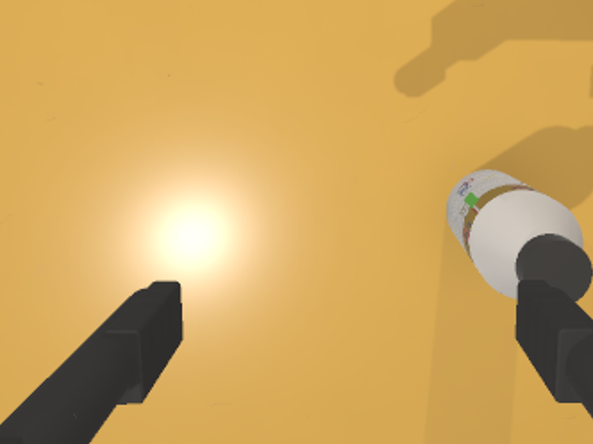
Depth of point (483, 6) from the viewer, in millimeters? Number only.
371

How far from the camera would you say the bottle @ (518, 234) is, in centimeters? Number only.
27.4

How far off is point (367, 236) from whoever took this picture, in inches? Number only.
16.2

